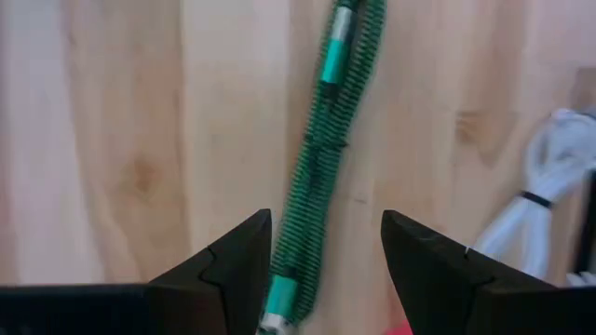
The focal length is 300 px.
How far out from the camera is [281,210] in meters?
0.146

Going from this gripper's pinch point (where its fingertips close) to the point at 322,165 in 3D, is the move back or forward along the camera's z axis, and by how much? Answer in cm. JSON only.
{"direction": "forward", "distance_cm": 2.6}

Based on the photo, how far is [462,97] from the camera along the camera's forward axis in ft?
0.513

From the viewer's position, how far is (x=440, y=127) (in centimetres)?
15.7

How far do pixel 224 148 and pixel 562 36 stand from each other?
18.9cm

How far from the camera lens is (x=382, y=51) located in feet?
0.467

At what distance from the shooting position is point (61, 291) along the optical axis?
3.5 cm

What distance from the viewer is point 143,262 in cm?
13.6

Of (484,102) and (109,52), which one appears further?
(484,102)

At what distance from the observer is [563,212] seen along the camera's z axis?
18.8 cm

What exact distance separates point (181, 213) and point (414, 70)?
13.1cm

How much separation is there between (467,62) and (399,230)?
0.112 meters

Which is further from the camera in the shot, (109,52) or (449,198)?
(449,198)

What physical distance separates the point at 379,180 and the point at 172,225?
0.335ft

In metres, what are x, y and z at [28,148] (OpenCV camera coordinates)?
(-0.108, -0.009, 0.118)

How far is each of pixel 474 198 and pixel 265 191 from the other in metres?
0.119

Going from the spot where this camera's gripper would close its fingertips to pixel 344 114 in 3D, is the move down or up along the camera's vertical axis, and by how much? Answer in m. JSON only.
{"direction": "up", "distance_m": 0.043}

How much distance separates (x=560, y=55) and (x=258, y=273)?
19.8 cm

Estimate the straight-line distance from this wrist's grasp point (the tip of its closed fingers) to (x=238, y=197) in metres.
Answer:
0.050

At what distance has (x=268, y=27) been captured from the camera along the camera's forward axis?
0.424 ft

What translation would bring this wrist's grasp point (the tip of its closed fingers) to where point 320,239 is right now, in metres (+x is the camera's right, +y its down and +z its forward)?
(-0.001, 0.014, 0.033)

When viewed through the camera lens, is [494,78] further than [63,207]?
Yes

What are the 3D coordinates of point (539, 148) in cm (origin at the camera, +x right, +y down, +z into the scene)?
(13.7, -1.3, 17.1)

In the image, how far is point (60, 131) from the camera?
0.119 metres

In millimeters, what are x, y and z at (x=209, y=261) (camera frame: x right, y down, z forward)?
(-20, 20, 67)
